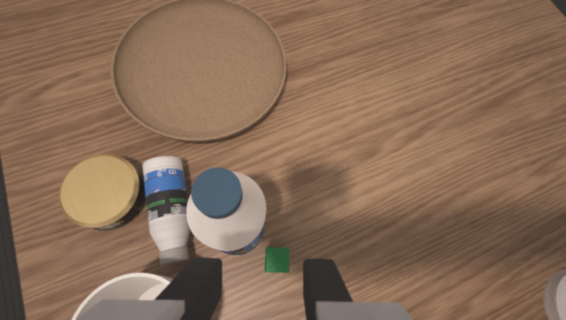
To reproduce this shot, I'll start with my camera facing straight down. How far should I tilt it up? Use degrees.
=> 20°
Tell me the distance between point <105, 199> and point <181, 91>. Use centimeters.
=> 17.1 centimetres
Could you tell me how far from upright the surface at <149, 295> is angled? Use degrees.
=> 90°
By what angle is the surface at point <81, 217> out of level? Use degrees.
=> 1°
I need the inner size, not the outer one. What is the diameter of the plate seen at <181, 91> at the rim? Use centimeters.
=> 22.6 centimetres
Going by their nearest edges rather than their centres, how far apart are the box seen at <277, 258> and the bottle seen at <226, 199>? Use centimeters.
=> 1.0 centimetres
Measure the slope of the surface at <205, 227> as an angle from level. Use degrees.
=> 65°
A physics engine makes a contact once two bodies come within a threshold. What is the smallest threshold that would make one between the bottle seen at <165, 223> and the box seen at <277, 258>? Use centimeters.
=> 8.3 centimetres
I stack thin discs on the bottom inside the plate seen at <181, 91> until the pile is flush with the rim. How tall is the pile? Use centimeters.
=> 2.1 centimetres
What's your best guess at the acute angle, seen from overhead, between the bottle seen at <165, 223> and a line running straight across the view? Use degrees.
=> 76°
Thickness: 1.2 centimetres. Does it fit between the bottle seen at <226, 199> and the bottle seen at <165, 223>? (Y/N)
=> Y
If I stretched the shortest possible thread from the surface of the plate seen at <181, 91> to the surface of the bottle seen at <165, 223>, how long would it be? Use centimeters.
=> 2.5 centimetres
